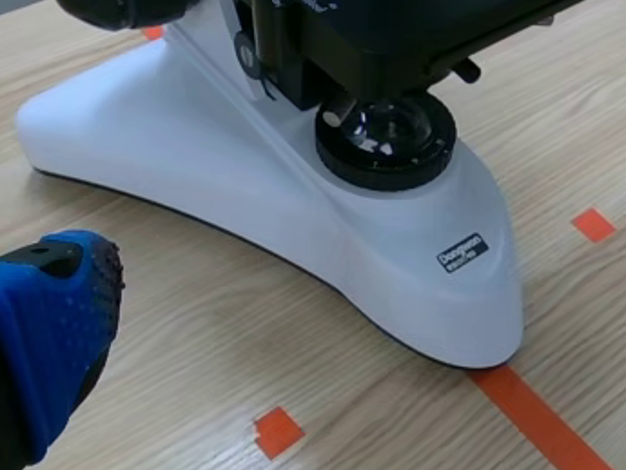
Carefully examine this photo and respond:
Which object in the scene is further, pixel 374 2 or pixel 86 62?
pixel 86 62

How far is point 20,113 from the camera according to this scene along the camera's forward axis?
16.21 inches

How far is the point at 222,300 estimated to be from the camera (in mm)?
369

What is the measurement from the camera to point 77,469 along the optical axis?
310 millimetres

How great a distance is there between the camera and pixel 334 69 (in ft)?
0.754

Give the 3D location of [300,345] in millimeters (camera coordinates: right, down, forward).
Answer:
(-6, 55, 351)

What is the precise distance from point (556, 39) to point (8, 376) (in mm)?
505

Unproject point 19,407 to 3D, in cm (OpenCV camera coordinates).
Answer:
(-3.9, 2.3, 9.5)

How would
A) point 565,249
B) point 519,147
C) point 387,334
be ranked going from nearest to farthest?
1. point 387,334
2. point 565,249
3. point 519,147

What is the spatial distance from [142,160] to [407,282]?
15.8 cm

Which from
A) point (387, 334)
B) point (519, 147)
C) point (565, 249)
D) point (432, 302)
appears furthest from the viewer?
point (519, 147)

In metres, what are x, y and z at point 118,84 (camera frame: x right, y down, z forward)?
(-0.108, -0.084, 0.405)

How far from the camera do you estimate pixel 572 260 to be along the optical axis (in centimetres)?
38.5

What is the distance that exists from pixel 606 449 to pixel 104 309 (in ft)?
0.902

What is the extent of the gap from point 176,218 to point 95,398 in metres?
0.115

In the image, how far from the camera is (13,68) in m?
0.497

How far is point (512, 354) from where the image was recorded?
32.9 cm

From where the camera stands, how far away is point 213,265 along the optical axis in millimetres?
384

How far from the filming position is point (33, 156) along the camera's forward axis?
41.7 cm

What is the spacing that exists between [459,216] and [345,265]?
0.057 meters

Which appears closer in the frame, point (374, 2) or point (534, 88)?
point (374, 2)

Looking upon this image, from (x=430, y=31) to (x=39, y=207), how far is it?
0.906 ft
